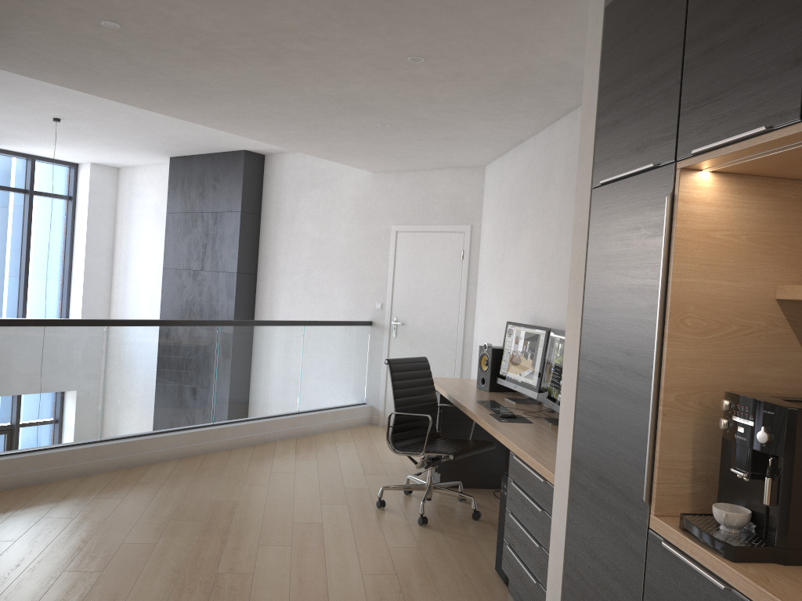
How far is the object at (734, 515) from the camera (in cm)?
184.7
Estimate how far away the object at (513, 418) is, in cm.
408.8
